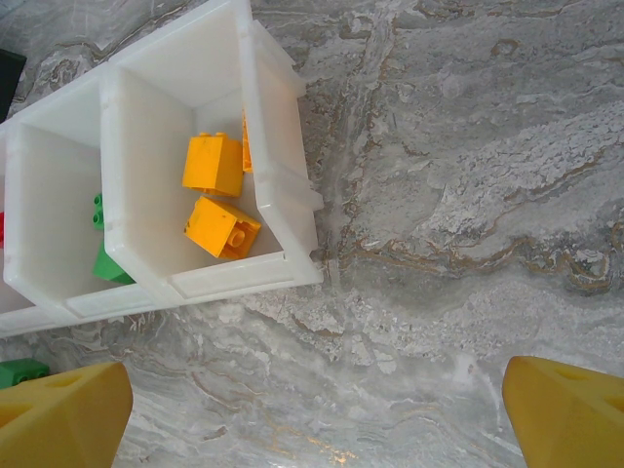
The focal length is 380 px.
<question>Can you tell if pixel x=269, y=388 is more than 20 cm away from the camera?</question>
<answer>Yep</answer>
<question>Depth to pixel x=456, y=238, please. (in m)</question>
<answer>0.230 m</answer>
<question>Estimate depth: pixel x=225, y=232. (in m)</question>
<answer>0.266 m</answer>
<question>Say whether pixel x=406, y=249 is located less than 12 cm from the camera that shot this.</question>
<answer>Nope</answer>
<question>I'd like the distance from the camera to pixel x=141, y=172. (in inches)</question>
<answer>10.7 in</answer>
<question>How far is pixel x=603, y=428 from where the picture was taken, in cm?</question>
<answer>6.3 cm</answer>
